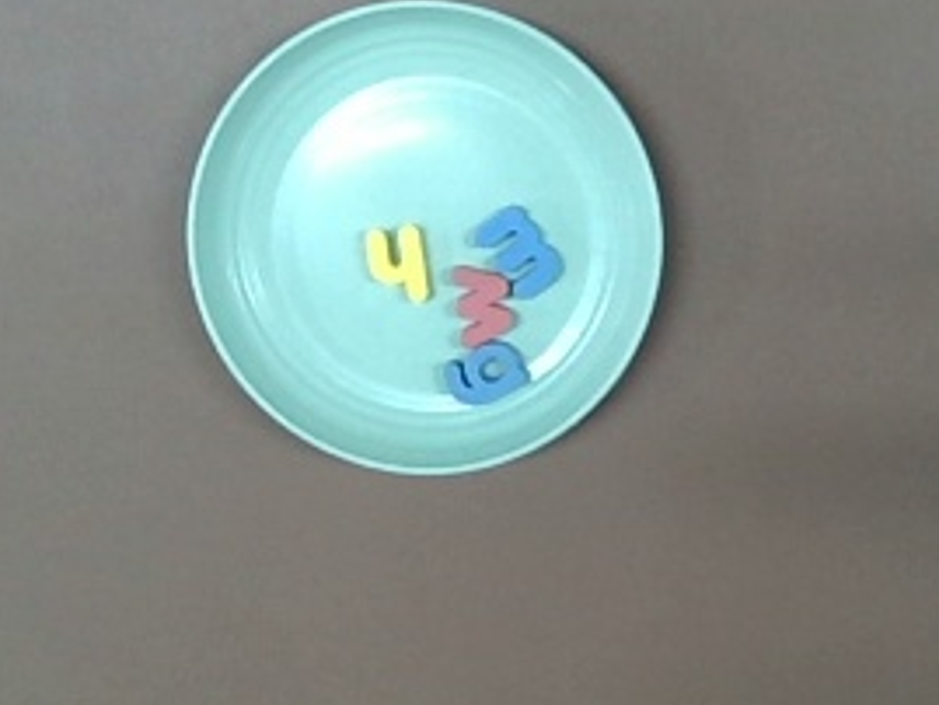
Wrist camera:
Does the green plate at (x=294, y=350) fit in 20 in of space side to side? Return a boolean.
Answer: True
i need the depth for the green plate at (x=294, y=350)
(Unit: inches) A rough figure will do. Digits only.
Answer: 23
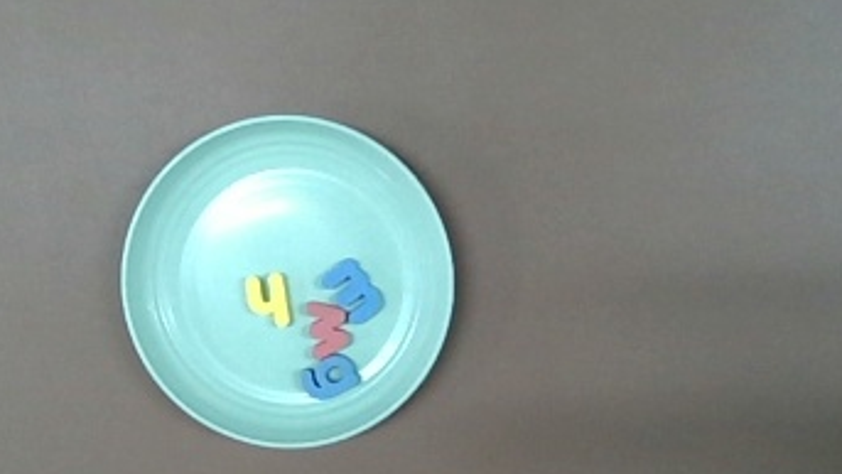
i need the depth for the green plate at (x=217, y=246)
(Unit: inches) A rough figure will do. Digits only.
Answer: 23
